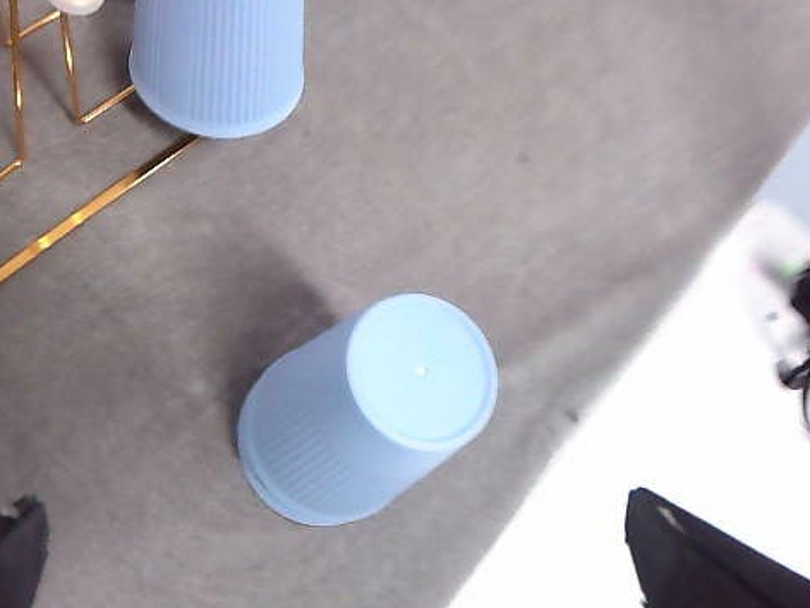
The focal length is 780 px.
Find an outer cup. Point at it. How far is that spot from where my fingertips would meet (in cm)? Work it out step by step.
Where the fingertips would meet: at (345, 514), depth ≈ 12.3 cm
Outer cup: at (357, 413), depth ≈ 26.1 cm
Ahead = object depth - fingertip depth = 26.1 - 12.3 = 13.8 cm
Right of the fingertips ≈ 0.5 cm
Down from the fingertips ≈ -0.1 cm
Straight-line distance = √(ahead² + right² + down²) = √(13.8² + 0.5² + (-0.1)²) = 13.8 cm
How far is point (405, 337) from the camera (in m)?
0.271
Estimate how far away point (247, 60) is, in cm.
34.0
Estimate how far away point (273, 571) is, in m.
0.358
